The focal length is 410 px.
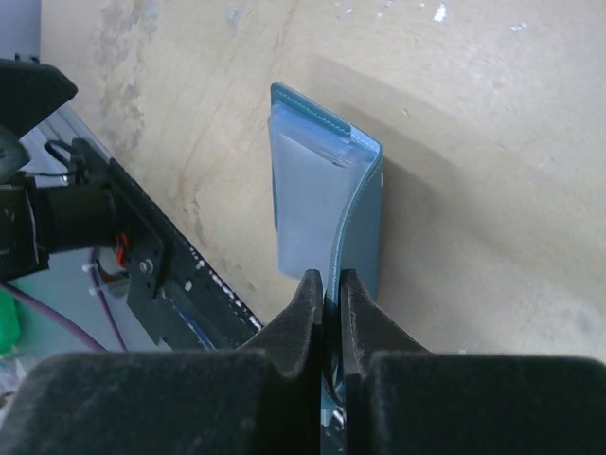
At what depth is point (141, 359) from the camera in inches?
1.36

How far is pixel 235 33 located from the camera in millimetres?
281

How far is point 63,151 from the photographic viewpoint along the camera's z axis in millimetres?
497

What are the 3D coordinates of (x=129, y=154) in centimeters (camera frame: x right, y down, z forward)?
(-16.6, -7.0, 41.0)

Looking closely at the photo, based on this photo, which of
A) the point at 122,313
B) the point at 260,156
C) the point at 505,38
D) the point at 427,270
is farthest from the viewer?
the point at 122,313

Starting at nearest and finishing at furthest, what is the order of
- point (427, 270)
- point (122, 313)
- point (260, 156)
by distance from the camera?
point (427, 270), point (260, 156), point (122, 313)

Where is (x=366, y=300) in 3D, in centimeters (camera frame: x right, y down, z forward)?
(1.7, 2.0, 10.9)

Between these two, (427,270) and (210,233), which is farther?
(210,233)

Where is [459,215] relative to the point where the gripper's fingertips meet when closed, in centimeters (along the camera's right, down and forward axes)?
(6.4, -2.3, 4.3)

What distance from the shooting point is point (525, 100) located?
0.542 feet

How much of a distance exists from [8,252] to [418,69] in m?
0.329

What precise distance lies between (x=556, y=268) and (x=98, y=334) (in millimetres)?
516

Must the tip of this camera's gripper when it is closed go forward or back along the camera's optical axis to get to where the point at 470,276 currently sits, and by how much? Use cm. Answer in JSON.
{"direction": "forward", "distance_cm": 4.4}

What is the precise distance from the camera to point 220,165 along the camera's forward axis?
0.315 m

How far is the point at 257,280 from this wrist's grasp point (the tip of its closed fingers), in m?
0.166

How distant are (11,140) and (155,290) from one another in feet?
0.958

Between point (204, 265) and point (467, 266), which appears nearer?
point (467, 266)

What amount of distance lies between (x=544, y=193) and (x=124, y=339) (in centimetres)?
45.5

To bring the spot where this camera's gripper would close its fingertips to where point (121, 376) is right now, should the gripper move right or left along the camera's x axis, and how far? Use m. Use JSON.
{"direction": "left", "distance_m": 0.025}

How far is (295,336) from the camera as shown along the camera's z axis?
0.085 m

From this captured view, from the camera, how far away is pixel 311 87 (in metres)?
0.243

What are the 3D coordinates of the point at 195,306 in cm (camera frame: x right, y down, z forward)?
(-9.3, 6.9, 36.6)

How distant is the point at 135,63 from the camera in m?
0.374

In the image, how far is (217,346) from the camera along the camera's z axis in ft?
1.153

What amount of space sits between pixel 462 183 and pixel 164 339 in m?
0.327

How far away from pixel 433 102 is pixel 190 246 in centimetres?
24.0

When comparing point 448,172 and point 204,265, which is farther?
point 204,265
